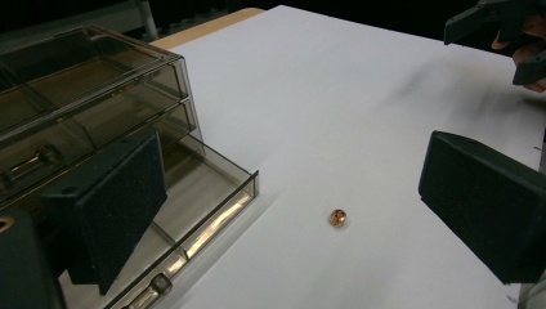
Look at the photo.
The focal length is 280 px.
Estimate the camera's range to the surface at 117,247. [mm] 69
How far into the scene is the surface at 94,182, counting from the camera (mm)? 62
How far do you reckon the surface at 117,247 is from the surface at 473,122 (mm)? 370
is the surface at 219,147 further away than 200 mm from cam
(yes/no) yes
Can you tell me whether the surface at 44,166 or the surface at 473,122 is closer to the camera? surface at 44,166
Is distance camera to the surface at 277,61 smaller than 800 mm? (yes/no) yes
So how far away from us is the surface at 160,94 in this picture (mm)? 204
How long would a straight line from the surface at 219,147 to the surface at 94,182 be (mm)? 231
